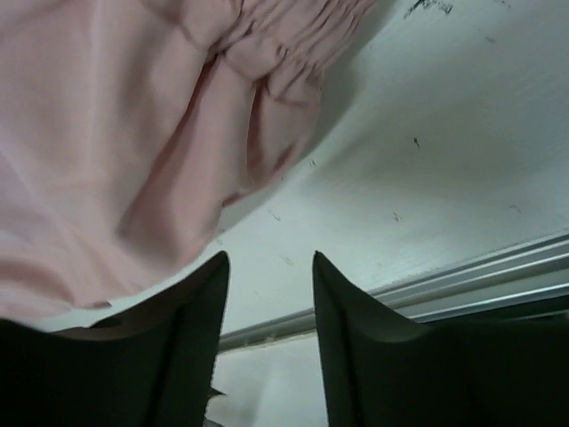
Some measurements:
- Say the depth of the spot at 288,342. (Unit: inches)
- The depth is 14.2 in.
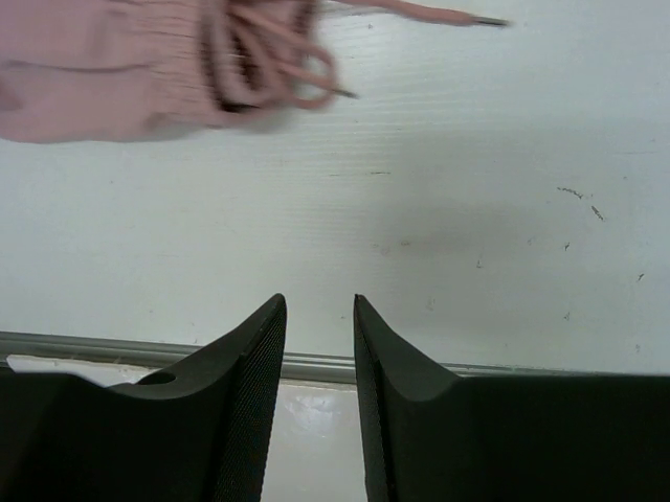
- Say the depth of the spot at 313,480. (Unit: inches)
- The depth is 16.9 in.
